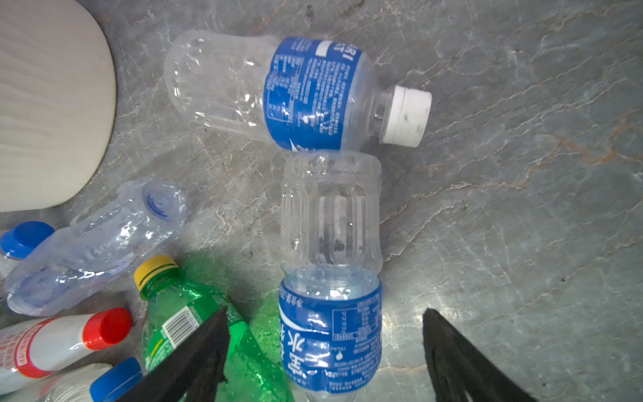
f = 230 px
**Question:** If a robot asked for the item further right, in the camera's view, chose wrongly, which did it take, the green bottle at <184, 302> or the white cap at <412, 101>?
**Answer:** the green bottle

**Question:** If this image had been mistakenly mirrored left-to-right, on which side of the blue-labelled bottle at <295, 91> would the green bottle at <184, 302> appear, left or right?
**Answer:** right

